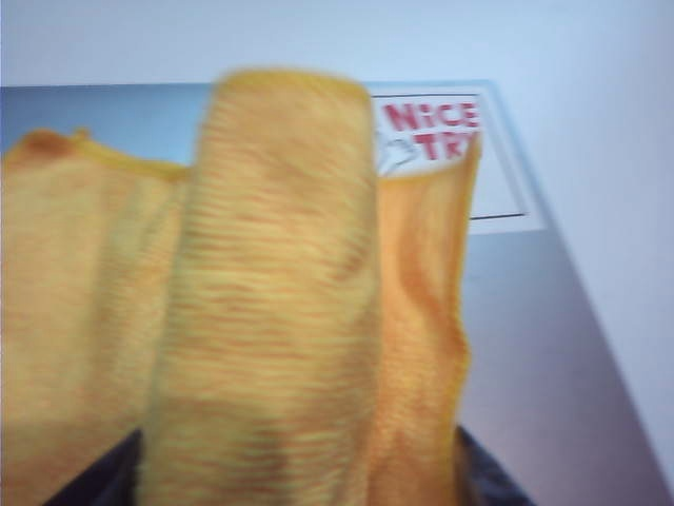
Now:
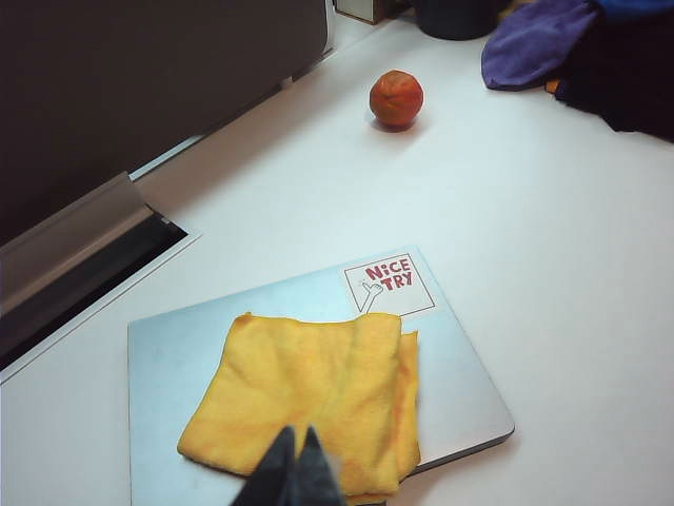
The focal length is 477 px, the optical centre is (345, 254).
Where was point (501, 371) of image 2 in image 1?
[642, 385]
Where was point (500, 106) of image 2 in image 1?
out of view
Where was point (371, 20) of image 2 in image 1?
out of view
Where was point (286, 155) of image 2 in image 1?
out of view
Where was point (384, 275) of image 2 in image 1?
[424, 127]
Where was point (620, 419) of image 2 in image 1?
out of view
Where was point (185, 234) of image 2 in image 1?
out of view
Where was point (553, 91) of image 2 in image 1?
out of view
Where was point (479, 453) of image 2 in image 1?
out of view
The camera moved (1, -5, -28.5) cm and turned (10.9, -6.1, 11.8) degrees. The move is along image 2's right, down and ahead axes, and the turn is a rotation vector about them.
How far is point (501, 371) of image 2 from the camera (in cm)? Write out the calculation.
Same point in image 1: (642, 385)
Lens distortion: small
Without the rotation = (642, 385) rotated by (-10.9, 6.1, -11.8) degrees = (775, 423)
Disparity in x = 775 - 501 = 274 px
Pixels from centre = 775 - 345 = 430 px
Depth = (focal length × move right - pixels from centre × move ahead) / disparity = (477 × 1 - 430 × (-28.5)) / 274 = (477 - (-12255)) / 274 = 12732 / 274 = 46.5 cm
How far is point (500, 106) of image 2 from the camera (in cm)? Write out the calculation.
Same point in image 1: out of view, so can't triangulate
Estimated depth ≈ 74.8 cm
